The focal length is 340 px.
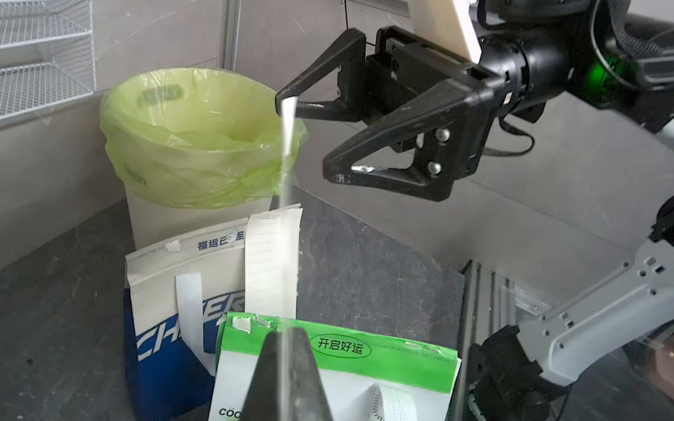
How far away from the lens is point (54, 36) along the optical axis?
1.146 feet

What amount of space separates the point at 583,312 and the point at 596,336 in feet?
0.081

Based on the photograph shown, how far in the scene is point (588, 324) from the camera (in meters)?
0.463

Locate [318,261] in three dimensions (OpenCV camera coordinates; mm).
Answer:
(-45, 94, 712)

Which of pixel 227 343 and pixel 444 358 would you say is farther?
pixel 444 358

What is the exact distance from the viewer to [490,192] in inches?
30.06

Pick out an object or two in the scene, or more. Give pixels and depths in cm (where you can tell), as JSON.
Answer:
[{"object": "blue bag", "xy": [154, 370], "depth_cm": 34.9}, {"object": "receipt", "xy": [289, 146]}]

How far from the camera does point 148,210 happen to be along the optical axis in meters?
0.432

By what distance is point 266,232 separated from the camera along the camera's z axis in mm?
372

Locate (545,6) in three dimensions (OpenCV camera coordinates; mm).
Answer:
(127, -120, 218)

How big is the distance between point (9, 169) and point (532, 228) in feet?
3.175

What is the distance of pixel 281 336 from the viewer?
0.312 ft

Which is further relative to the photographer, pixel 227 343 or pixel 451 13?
pixel 227 343

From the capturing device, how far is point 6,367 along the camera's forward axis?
16.14 inches

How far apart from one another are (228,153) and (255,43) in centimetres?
53.5

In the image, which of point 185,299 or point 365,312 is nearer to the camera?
point 185,299

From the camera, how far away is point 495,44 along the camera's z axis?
22.7cm

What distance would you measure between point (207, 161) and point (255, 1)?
556mm
